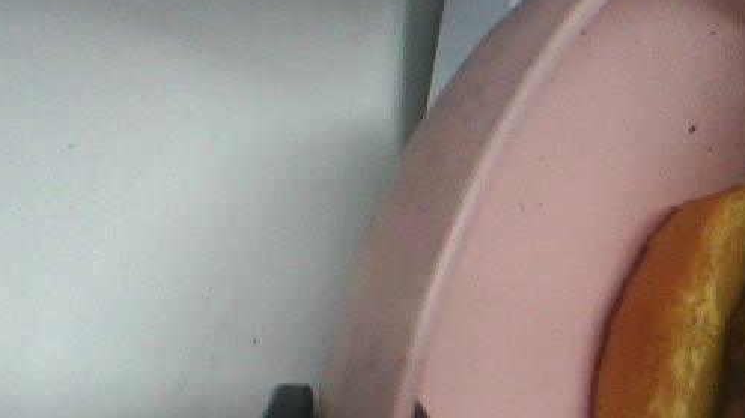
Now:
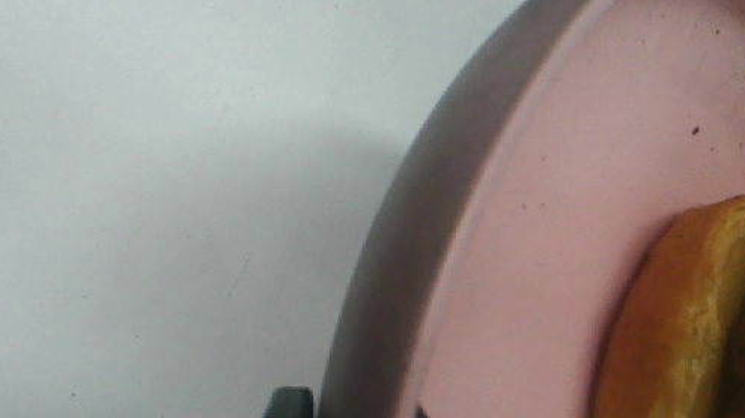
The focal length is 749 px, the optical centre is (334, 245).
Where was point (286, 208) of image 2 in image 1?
out of view
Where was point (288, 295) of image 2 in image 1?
out of view
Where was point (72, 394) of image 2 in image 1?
out of view
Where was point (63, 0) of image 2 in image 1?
out of view
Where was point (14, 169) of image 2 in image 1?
out of view
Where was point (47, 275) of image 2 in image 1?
out of view
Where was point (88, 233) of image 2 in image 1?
out of view
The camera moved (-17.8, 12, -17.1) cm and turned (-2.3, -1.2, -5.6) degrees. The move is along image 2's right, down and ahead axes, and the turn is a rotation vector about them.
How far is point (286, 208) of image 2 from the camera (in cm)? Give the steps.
Match in image 1: out of view, so can't triangulate
Depth by eye: about 26.8 cm
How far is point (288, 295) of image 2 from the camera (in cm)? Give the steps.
Match in image 1: out of view, so can't triangulate
Depth by eye: about 27.3 cm
